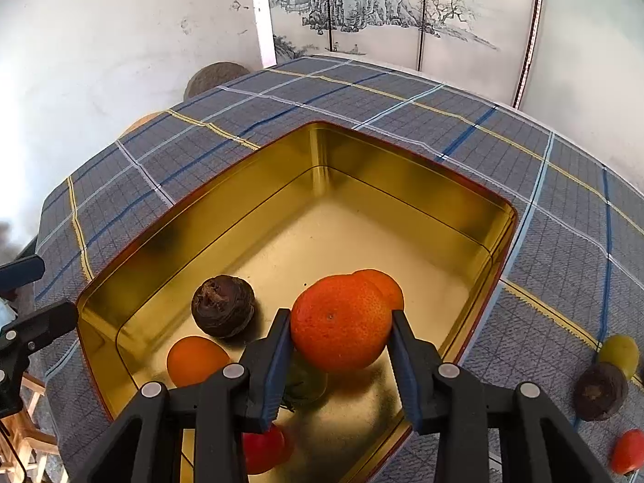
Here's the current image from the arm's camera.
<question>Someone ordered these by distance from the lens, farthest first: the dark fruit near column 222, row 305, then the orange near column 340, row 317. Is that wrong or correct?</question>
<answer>Correct.</answer>
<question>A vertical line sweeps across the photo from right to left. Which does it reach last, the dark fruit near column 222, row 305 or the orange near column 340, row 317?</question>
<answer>The dark fruit.</answer>
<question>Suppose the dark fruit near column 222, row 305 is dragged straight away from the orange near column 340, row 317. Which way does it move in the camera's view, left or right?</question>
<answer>Left.</answer>
